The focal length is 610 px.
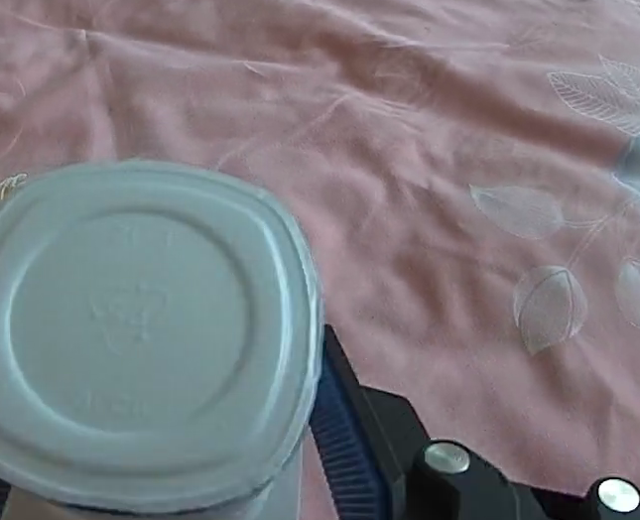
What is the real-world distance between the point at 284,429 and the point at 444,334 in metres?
0.276

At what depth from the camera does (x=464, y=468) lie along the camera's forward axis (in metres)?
0.084

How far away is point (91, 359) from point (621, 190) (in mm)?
409

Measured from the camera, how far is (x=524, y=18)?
1.679 ft

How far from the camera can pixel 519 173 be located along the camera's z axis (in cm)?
40.0

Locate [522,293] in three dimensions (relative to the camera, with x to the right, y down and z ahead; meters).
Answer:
(0.120, 0.021, 0.344)

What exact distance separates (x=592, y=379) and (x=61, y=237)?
0.312 metres

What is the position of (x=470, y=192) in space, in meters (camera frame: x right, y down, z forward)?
(0.100, -0.042, 0.391)

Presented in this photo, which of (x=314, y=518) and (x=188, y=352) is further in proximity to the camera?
(x=314, y=518)

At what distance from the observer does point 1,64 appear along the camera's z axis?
17.90 inches

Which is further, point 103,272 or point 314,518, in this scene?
point 314,518

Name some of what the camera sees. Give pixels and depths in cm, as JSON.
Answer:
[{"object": "cup", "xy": [133, 336], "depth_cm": 6.7}]

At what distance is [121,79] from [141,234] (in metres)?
0.416

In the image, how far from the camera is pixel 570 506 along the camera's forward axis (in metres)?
0.082

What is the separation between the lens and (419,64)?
45.8cm

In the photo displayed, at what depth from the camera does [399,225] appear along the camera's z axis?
0.376m

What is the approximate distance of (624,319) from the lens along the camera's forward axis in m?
0.332

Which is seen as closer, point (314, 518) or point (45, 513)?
point (45, 513)
